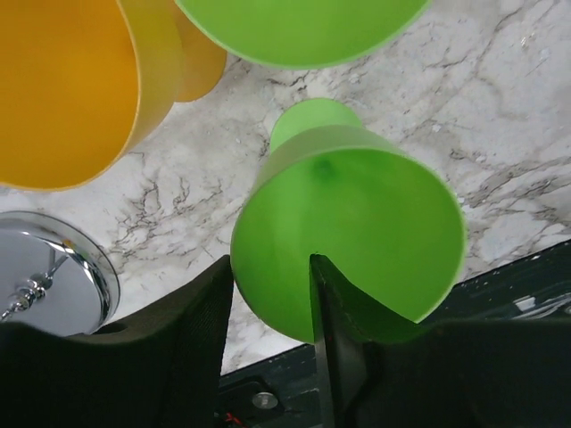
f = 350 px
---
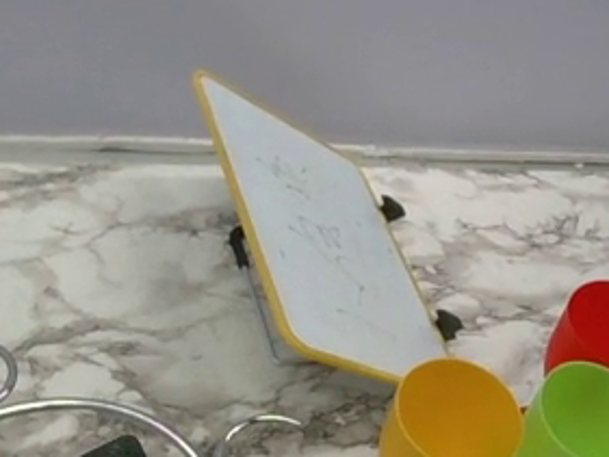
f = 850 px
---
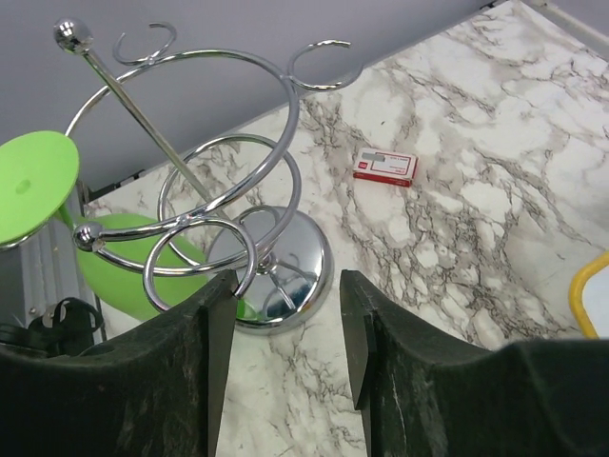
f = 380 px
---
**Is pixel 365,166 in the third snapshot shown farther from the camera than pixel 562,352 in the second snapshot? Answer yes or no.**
no

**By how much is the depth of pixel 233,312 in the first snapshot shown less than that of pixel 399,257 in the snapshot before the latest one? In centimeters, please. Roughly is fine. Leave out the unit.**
43

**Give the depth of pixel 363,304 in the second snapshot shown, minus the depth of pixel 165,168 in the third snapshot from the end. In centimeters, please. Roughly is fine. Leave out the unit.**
37

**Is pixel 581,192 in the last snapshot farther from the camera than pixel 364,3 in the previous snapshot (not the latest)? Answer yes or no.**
no

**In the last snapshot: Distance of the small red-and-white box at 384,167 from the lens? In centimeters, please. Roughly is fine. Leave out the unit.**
44

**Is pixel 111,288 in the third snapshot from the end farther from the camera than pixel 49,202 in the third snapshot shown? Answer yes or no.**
yes

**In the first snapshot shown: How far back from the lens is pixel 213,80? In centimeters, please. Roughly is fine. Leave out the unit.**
25

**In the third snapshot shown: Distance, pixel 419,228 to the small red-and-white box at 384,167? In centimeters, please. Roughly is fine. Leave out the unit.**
8

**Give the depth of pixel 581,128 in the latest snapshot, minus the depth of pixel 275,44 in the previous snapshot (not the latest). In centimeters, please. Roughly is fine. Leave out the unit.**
-40

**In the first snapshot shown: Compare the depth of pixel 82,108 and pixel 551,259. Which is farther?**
pixel 551,259

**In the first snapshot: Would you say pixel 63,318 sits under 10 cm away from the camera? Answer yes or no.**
no

